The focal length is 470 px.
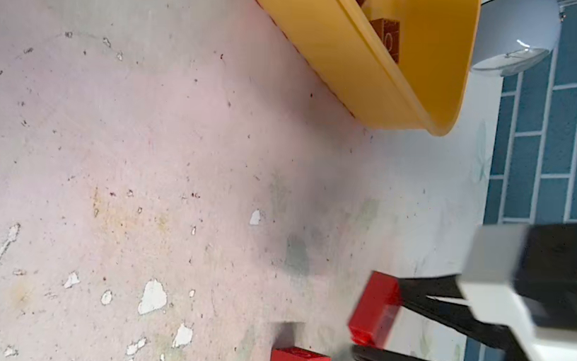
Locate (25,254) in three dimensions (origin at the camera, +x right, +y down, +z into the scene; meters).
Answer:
(-0.118, 0.031, 0.192)

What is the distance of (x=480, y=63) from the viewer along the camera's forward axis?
56.1 cm

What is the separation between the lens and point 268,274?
0.341m

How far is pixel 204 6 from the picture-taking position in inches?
11.20

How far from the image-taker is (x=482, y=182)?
2.494ft

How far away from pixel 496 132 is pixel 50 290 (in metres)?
0.793

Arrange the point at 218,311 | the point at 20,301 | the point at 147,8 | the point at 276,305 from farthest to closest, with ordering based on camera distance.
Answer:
the point at 276,305
the point at 218,311
the point at 147,8
the point at 20,301

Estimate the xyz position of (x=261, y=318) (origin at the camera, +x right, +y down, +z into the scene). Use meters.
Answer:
(-0.021, 0.094, 0.336)

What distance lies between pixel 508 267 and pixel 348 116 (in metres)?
0.242

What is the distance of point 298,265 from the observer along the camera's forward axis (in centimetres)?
37.3

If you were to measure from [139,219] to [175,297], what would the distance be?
0.171ft

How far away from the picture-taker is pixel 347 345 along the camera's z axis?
44.3 cm

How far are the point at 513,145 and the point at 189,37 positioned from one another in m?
0.691

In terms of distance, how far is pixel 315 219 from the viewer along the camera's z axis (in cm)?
39.2

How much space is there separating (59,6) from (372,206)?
0.334m

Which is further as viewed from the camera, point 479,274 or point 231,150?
point 231,150

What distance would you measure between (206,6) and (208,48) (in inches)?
0.86

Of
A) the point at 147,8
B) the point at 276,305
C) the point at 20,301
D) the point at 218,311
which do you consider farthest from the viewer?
the point at 276,305

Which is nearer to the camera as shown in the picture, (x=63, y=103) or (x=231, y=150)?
(x=63, y=103)

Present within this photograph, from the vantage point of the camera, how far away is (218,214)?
0.973 ft

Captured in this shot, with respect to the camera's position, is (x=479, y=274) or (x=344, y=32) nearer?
(x=479, y=274)

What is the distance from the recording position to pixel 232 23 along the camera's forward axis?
306 millimetres

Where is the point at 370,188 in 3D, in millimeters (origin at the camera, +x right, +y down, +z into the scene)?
(70, 11, 469)
